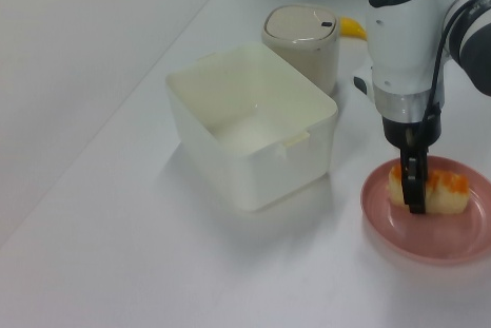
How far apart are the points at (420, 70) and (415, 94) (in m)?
0.034
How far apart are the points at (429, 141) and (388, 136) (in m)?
0.053
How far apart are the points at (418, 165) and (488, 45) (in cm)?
22.7
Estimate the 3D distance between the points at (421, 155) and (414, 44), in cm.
20.4
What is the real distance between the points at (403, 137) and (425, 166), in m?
0.068
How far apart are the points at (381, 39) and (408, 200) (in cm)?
25.3
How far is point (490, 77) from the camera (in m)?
0.684
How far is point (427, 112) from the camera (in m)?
0.791
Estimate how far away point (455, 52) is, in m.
0.735
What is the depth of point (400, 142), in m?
0.835
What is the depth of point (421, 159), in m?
0.864
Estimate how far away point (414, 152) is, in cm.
83.8
